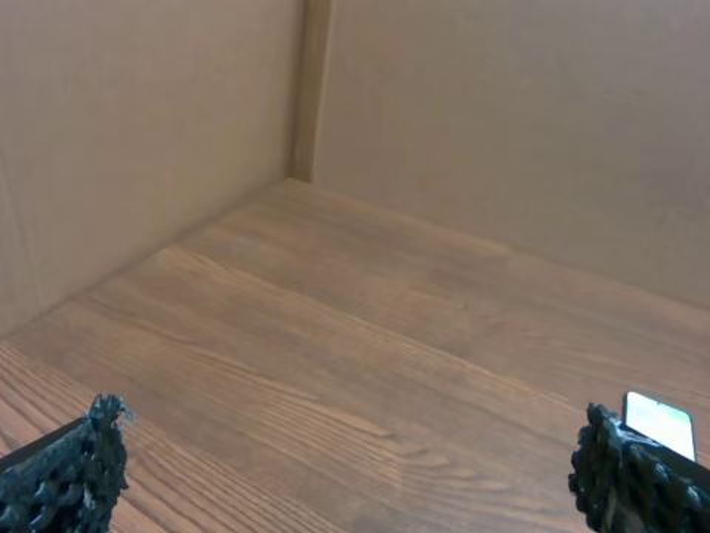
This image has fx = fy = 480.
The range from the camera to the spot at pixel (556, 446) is 538mm.
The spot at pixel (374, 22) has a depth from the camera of 876mm.
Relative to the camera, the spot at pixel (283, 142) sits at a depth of 1040mm.
